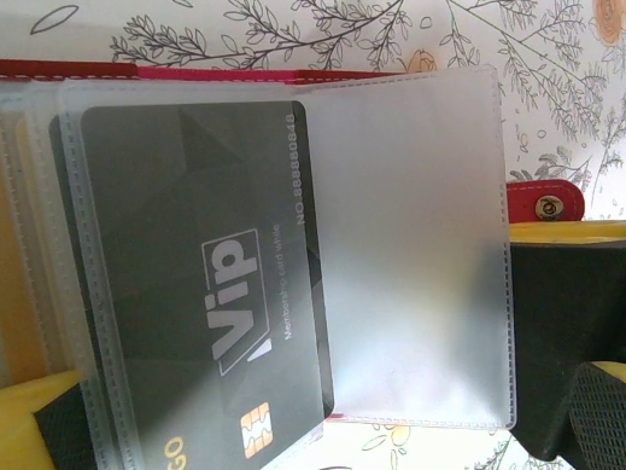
In the actual world, the spot at pixel (309, 376) is how far from the spot at pixel (413, 209)?
1.9 in
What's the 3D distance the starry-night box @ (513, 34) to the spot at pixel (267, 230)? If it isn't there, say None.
None
How far does the camera sit from the spot at pixel (563, 303)?
4.3 in
Depth of the dark grey credit card @ (191, 286) from the viewer? If it isn't there, say None.
3.6 in
